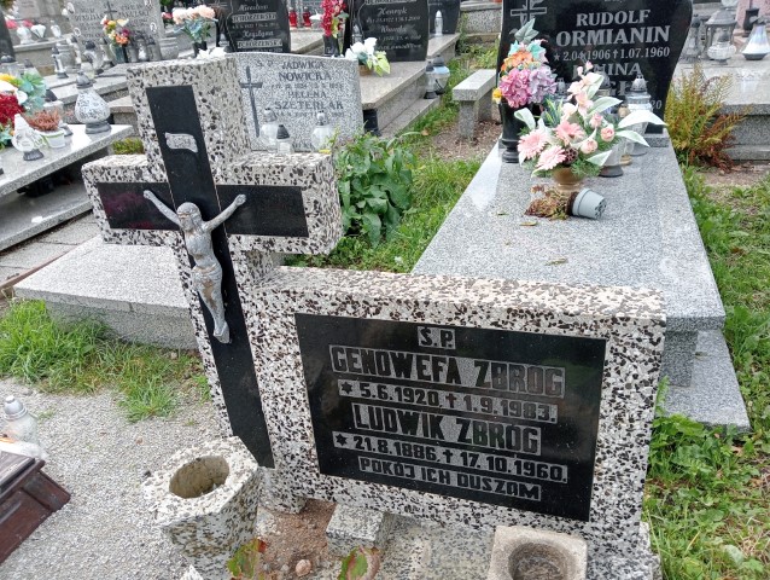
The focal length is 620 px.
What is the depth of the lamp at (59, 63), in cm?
554.7
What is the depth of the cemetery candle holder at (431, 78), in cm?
592.8
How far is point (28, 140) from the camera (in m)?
3.375
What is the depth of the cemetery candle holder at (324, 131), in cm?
389.1
